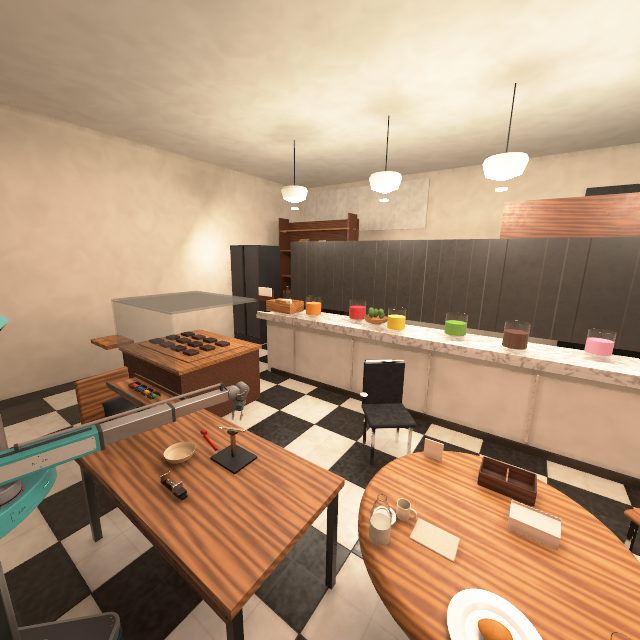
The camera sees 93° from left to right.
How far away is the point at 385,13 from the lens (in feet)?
7.864

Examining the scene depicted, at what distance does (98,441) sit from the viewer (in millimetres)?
1288

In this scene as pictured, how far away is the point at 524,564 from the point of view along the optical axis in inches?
52.23

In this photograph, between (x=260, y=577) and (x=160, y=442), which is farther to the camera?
(x=160, y=442)

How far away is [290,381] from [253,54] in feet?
13.860

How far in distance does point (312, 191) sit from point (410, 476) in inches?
329.92

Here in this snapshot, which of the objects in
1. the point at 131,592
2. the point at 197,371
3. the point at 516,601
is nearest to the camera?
the point at 516,601

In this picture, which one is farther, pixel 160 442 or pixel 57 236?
pixel 57 236

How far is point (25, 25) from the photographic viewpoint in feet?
8.477

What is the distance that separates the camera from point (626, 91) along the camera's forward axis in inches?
136.27

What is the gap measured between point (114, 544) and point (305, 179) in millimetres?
7748

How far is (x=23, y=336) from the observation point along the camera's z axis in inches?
174.52

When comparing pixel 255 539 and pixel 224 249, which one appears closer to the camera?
pixel 255 539

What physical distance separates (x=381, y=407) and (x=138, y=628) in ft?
8.088

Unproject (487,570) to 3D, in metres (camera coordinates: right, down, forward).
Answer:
(0.722, 1.080, 1.299)

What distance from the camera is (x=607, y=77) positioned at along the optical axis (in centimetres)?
319.9

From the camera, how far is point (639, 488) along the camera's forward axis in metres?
2.825

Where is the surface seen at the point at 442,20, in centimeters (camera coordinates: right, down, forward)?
(100.0, -244.5, 245.9)

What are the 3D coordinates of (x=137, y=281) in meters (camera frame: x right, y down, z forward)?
(-3.401, -0.717, 5.614)

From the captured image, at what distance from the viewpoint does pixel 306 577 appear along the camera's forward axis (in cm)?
201.5

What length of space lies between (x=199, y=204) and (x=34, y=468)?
6252 mm

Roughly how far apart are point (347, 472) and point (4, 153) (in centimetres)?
594.7

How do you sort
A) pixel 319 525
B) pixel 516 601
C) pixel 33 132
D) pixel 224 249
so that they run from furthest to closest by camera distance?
pixel 224 249
pixel 33 132
pixel 319 525
pixel 516 601
